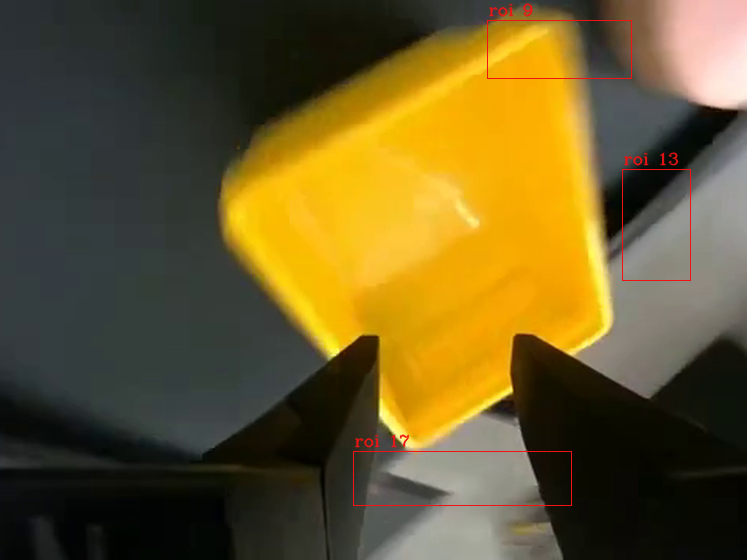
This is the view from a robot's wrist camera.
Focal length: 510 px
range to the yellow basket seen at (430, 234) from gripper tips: 11.2 centimetres
